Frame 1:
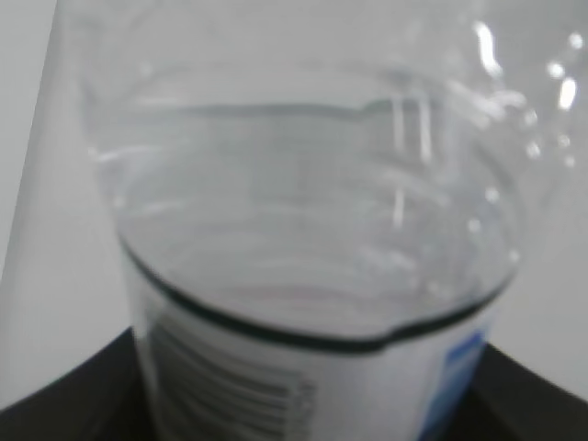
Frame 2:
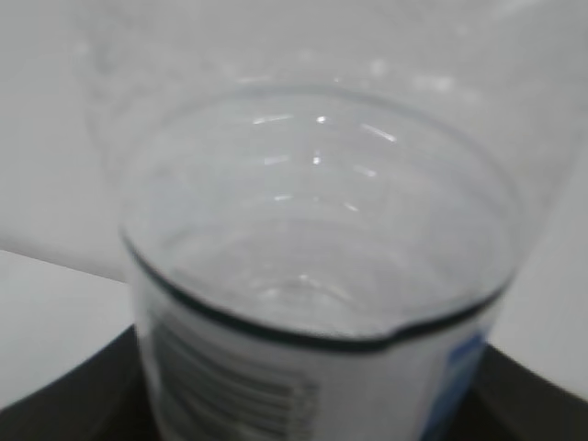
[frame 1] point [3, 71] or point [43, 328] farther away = point [3, 71]
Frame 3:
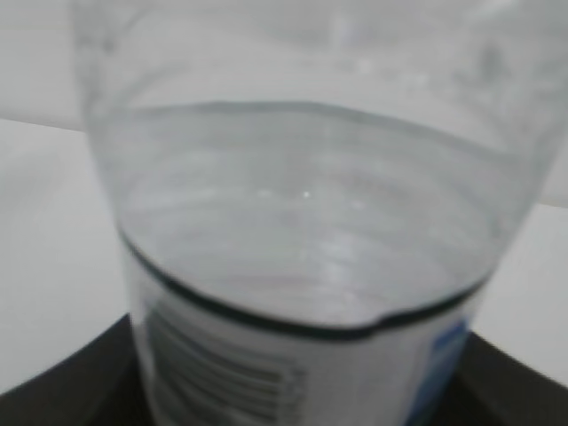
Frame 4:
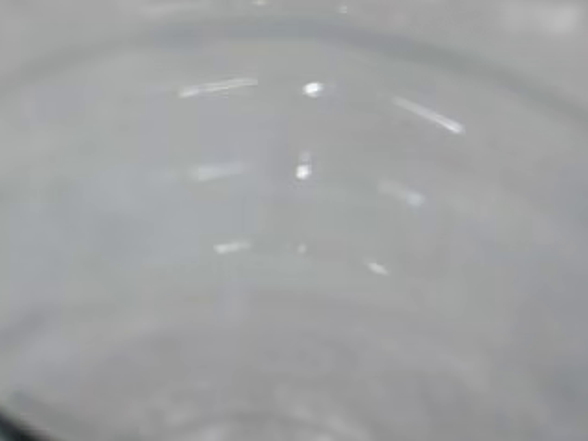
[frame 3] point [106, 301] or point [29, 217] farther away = point [29, 217]
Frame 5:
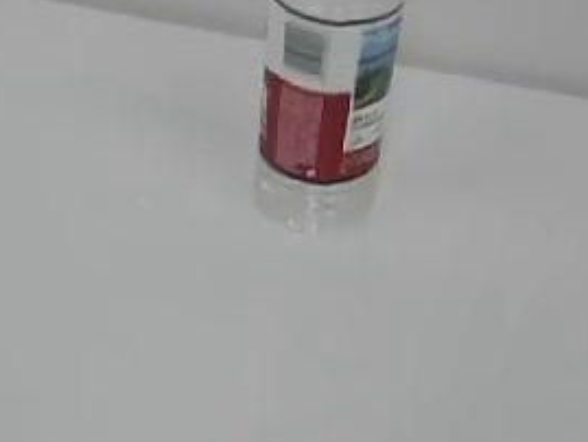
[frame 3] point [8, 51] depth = 0.489 m
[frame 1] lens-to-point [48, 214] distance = 0.335 m
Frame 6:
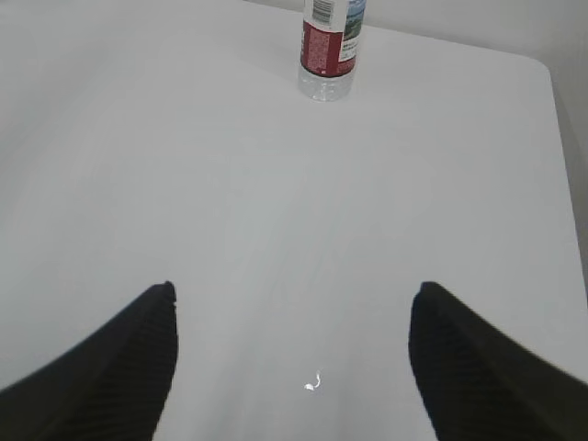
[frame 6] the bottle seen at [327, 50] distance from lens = 0.475 m
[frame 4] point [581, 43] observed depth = 0.352 m
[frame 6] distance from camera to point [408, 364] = 0.336 m
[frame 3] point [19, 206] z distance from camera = 0.393 m
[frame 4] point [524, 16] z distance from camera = 0.352 m
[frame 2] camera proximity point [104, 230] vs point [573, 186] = point [573, 186]
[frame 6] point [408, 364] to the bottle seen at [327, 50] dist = 0.316 m
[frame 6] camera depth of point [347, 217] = 0.418 m
